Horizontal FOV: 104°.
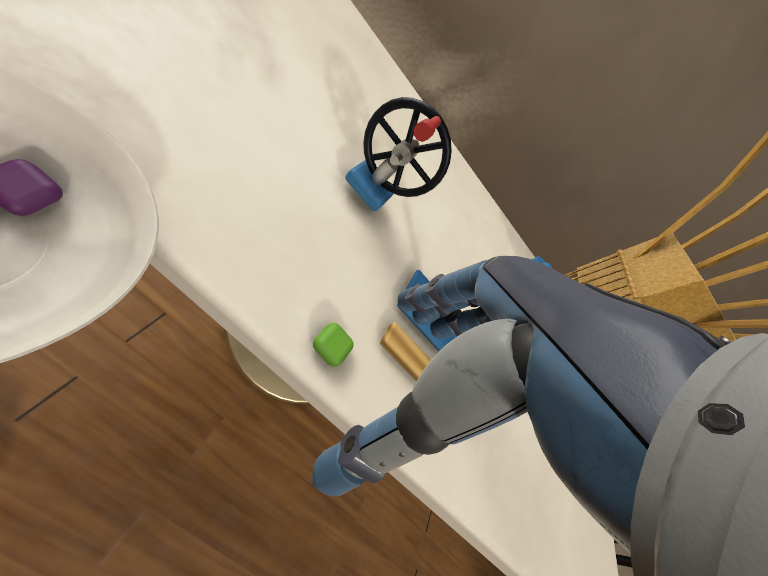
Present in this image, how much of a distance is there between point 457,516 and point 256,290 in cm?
46.5

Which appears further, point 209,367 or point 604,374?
point 209,367

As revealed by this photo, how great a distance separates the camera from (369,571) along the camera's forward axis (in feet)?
3.570

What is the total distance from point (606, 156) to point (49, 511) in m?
2.646

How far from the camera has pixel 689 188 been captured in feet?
5.511

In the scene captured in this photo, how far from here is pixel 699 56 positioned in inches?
54.63

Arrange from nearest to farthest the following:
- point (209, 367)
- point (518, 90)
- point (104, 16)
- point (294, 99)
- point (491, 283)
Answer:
point (491, 283)
point (104, 16)
point (294, 99)
point (209, 367)
point (518, 90)

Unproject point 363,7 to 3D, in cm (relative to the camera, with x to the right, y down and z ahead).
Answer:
(-12.2, -166.3, 176.9)

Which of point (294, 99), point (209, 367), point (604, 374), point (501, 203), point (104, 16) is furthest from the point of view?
point (501, 203)

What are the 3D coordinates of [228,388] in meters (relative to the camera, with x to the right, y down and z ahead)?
(-0.527, 0.340, 1.011)

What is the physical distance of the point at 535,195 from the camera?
2.010 metres

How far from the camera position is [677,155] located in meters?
1.618

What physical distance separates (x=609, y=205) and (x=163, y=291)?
2.388 metres

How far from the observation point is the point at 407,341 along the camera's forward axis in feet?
1.697

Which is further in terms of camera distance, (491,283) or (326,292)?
(326,292)

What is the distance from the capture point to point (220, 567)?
83.4cm

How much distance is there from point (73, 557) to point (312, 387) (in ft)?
2.725

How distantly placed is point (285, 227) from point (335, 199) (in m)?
0.138

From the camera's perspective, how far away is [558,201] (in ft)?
6.487

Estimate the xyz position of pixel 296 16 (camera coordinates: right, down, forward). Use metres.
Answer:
(-0.209, -0.649, 0.713)

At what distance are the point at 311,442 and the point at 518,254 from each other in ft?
3.453

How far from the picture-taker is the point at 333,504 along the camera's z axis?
3.586ft

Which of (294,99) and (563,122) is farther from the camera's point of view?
(563,122)
